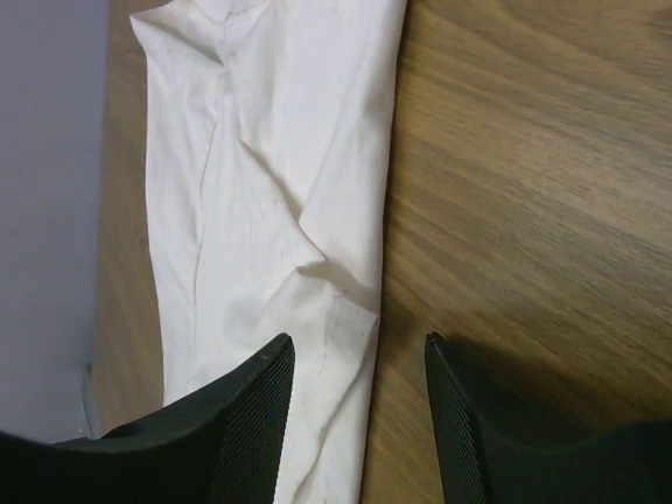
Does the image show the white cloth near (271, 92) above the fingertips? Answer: Yes.
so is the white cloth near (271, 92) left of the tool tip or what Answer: yes
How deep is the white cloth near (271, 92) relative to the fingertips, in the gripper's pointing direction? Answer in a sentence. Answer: For the fingertips to be even with the white cloth near (271, 92), the arm must advance 11.5 cm.
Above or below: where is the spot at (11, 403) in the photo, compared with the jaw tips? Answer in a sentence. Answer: In the photo, the spot at (11, 403) is below the jaw tips.
